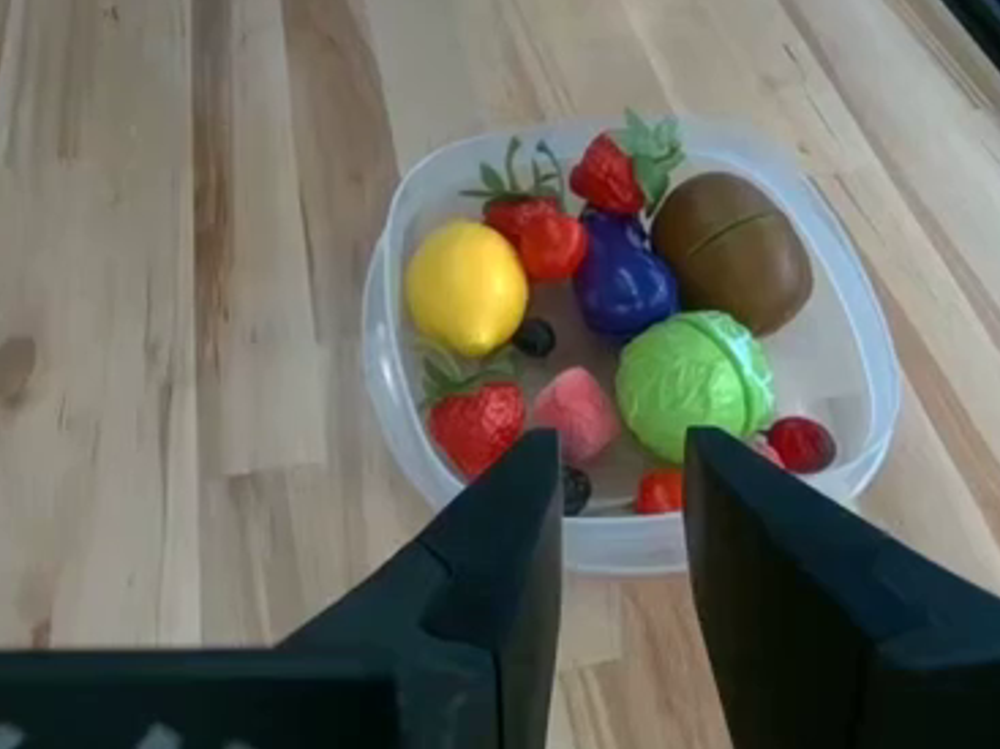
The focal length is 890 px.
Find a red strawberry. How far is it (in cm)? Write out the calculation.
Location: (475, 418)
Opposite edges: (429, 420), (524, 420)
Apparent size = 524 − 429 = 95 px
Real size ≈ 3.2 cm
Depth = focal length × real size / apparent size = 890 × 3.2 / 95 = 30.0 cm
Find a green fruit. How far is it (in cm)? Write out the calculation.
Location: (693, 379)
Opposite edges: (619, 410), (765, 356)
Apparent size = √((765 − 619)² + (410 − 356)²) = 156 px
Real size ≈ 5.2 cm
Depth = focal length × real size / apparent size = 890 × 5.2 / 156 = 29.7 cm
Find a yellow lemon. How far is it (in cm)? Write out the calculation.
Location: (464, 271)
Opposite edges: (411, 259), (521, 314)
Apparent size = √((521 − 411)² + (314 − 259)²) = 123 px
Real size ≈ 4.4 cm
Depth = focal length × real size / apparent size = 890 × 4.4 / 123 = 31.8 cm
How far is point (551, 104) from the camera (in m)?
0.429
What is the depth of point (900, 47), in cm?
47.8
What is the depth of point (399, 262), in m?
0.360
